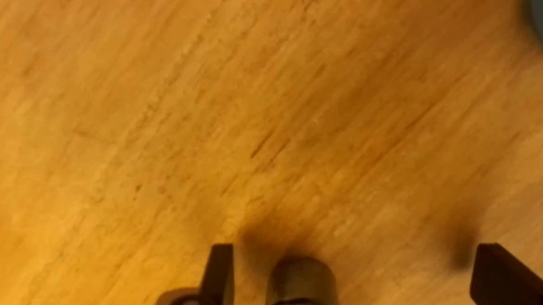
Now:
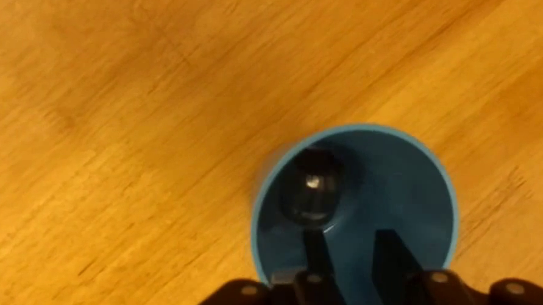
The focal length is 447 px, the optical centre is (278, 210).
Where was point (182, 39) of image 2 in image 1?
out of view
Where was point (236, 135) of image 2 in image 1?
out of view
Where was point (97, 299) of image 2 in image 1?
[280, 191]
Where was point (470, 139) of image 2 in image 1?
out of view
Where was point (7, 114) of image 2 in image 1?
out of view
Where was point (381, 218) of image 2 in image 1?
moved
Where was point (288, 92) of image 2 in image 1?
out of view
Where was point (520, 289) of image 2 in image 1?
on the gripper
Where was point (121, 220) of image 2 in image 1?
[305, 62]
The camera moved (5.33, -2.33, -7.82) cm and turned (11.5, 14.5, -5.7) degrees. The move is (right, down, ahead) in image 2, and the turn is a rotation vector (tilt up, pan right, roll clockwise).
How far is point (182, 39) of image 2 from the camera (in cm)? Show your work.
Match in image 1: out of view, so can't triangulate
Depth by eye ≈ 21.0 cm
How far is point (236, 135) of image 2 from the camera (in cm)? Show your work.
Match in image 1: out of view, so can't triangulate
Depth by eye ≈ 22.3 cm
